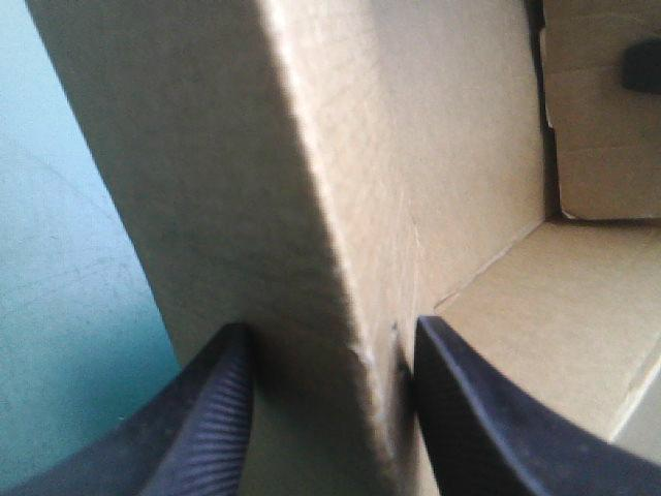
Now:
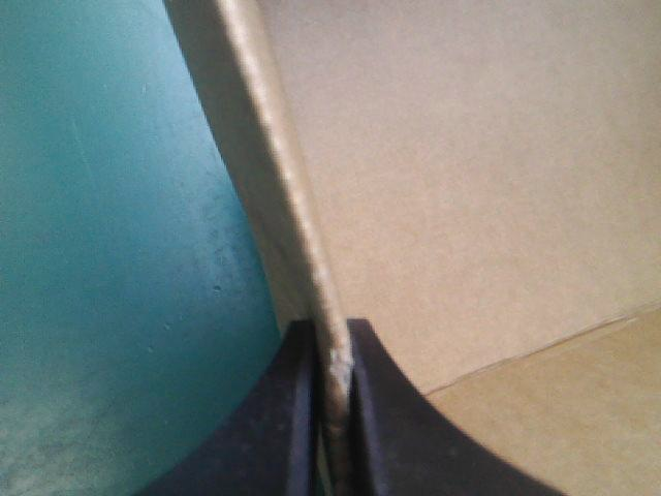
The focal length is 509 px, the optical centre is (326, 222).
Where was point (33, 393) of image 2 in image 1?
out of view
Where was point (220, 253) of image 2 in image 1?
[137, 373]
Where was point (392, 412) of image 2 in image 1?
on the gripper
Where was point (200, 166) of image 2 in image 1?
[119, 299]
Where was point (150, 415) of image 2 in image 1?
out of view
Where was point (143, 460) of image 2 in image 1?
out of view
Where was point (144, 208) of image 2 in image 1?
[66, 336]
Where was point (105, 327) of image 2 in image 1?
[27, 450]
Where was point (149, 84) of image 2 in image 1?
[74, 231]
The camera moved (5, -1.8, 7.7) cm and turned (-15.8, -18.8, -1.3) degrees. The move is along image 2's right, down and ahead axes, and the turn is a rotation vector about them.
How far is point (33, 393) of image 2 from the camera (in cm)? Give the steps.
Same point in image 1: out of view, so can't triangulate
Estimated depth ≈ 24.7 cm
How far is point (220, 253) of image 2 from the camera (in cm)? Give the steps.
Same point in image 1: (137, 373)
Lens distortion: small
Corrected for the turn = (137, 373) rotated by (15.8, 18.8, 1.3) degrees = (315, 221)
Shift in x = 315 − 220 = 95 px
Pixels from centre = 315 − 326 = -11 px
Depth = (focal length × move right − pixels from centre × move ahead) ÷ shift = (509 × 5 − (-11) × 7.7) ÷ 95 = (2545 − (-84.7)) ÷ 95 = 2629.7 ÷ 95 = 27.7 cm
